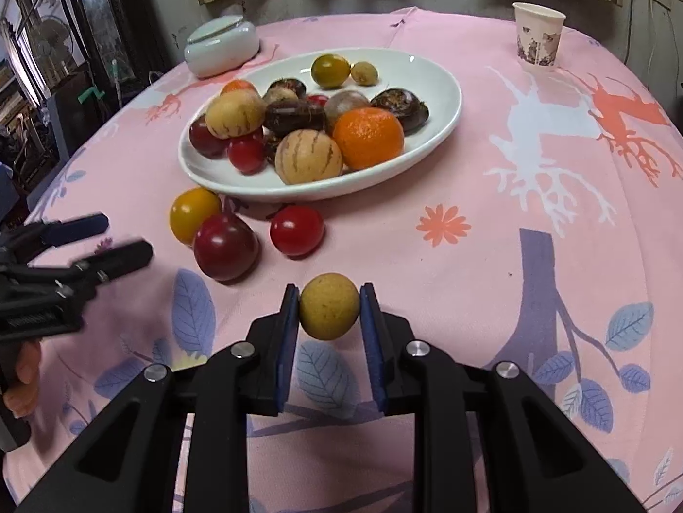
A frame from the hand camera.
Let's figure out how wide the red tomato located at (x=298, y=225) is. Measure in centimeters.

approx. 3.1 cm

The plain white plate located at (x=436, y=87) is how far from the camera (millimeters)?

approx. 246 mm

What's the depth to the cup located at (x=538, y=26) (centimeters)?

approx. 23.4 cm

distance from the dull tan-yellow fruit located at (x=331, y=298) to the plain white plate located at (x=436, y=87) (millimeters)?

approx. 226 mm

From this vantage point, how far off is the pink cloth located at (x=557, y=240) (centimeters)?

approx. 14.6 cm

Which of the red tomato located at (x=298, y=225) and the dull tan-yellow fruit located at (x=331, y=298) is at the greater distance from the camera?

the red tomato

